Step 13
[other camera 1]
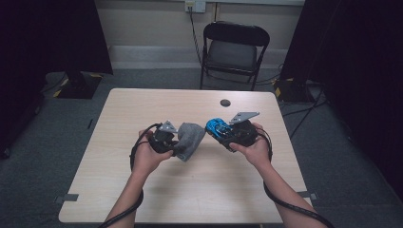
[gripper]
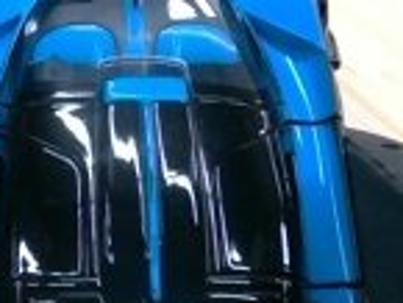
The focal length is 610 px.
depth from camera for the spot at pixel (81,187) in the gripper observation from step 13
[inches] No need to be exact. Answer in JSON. {"answer_in": 3}
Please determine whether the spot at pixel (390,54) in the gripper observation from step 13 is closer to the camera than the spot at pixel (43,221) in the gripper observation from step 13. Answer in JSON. {"answer": false}
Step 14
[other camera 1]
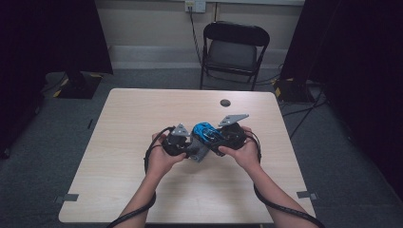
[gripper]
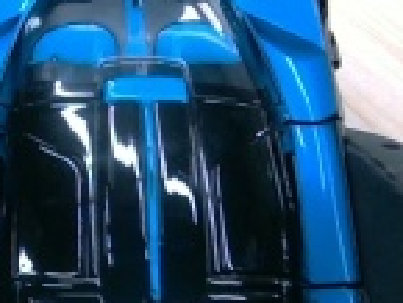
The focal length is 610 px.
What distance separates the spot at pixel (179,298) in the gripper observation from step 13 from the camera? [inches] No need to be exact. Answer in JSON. {"answer_in": 3}
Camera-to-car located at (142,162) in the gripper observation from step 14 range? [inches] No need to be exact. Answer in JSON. {"answer_in": 3}
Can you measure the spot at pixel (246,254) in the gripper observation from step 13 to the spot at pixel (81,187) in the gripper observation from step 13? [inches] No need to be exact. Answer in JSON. {"answer_in": 1}
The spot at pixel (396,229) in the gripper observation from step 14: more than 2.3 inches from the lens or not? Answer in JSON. {"answer": true}
